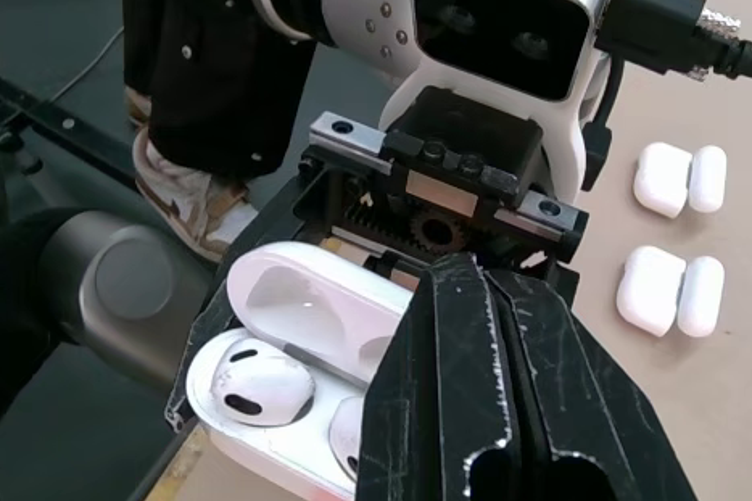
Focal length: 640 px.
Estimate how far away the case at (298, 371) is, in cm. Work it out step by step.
Actual span: about 4.0 cm
Endpoints: (257, 472), (345, 259)
Apparent span = sqrt((345 - 257)^2 + (472 - 259)^2) = 230 px
Depth = focal length * actual span / apparent span = 640 * 4.0 / 230 = 11.1 cm
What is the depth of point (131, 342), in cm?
41.5
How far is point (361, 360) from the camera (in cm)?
11.2
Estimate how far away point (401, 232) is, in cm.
16.9
